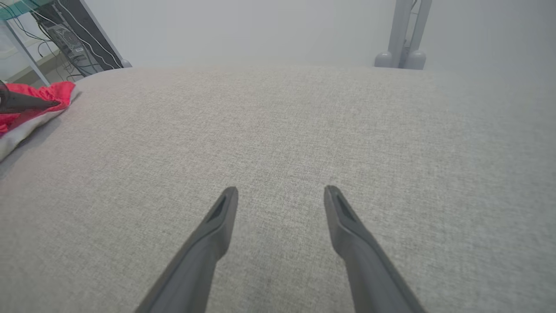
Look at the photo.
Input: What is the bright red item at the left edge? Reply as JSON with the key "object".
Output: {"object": "fabric"}
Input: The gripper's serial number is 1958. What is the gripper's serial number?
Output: It is 1958.
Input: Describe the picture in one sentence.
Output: Two dark gripper fingers reach over a mostly bare, light grey textured surface, with red and white fabric at the left edge and a pale wall behind.
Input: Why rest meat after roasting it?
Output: Resting lets the juices settle back into the meat, so it stays moist when cut.
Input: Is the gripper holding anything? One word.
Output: No
Input: What's the straight distance from the red garment at [56, 92] over to the point at [372, 141]? No need to be exact.
Output: Straight line: 46 cm.
Input: Distance of the red garment at [56, 92] from the lens? No need to be exact.
Output: Depth: 32 cm.
